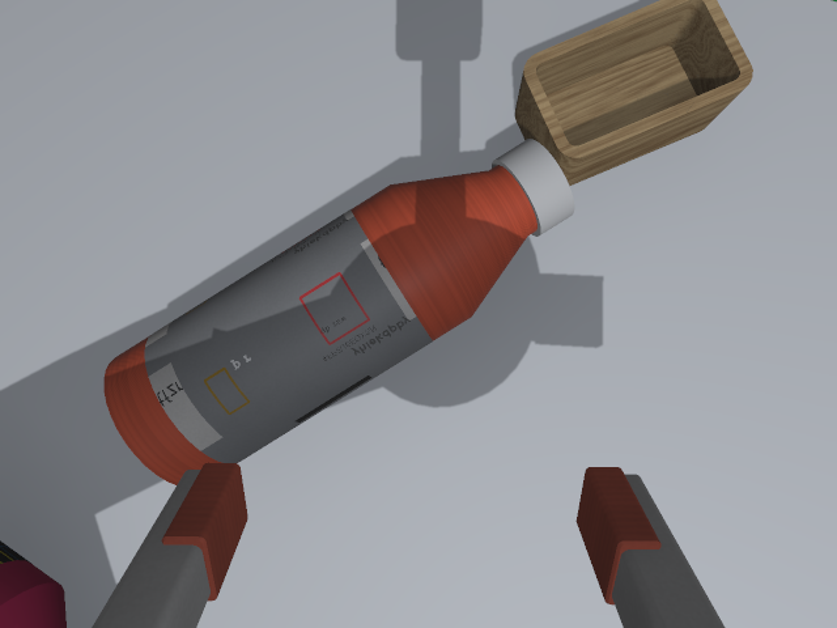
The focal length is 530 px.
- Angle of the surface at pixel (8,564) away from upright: 11 deg
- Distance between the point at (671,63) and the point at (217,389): 20 centimeters
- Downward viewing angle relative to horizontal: 82 deg
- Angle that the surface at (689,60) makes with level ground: 90 deg
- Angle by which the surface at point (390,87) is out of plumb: 90 deg
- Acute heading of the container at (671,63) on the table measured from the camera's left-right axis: 22 deg
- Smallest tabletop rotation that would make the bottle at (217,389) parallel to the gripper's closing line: 32 deg
